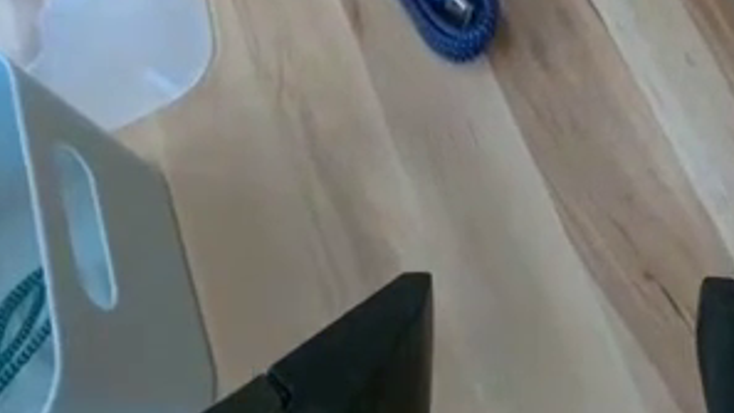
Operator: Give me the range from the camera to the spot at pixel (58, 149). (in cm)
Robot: 27.6 cm
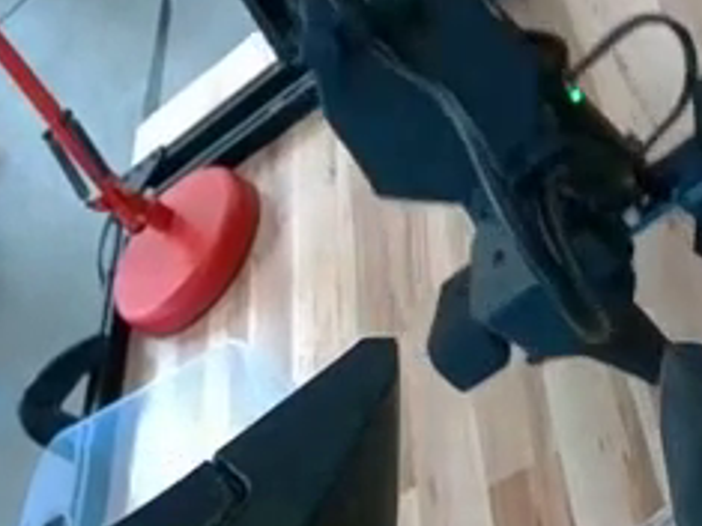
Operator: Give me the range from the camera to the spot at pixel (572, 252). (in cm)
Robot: 30.9 cm
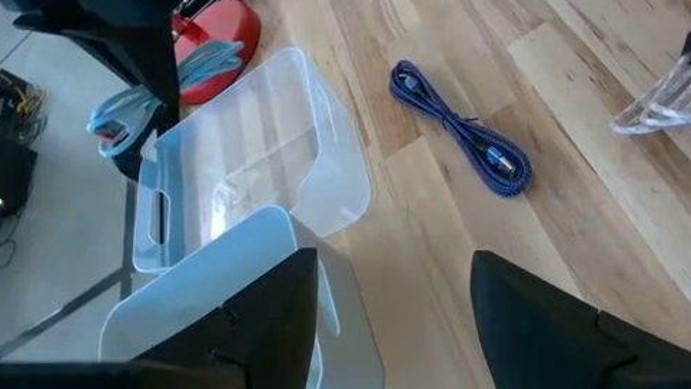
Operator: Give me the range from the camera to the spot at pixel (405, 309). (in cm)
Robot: 32.1 cm
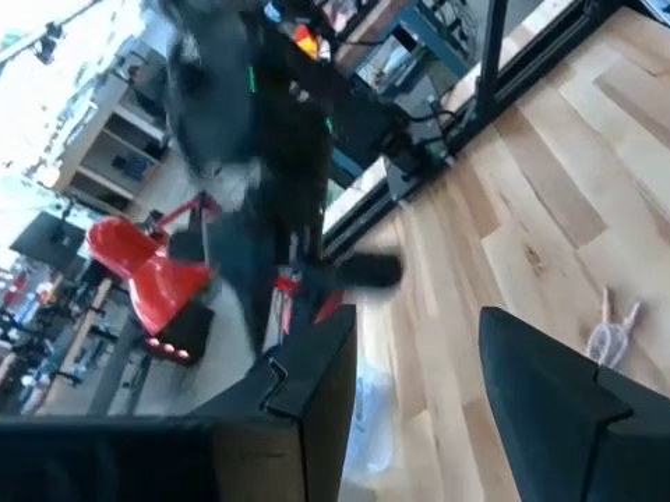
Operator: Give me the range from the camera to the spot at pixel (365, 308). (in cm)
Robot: 71.9 cm
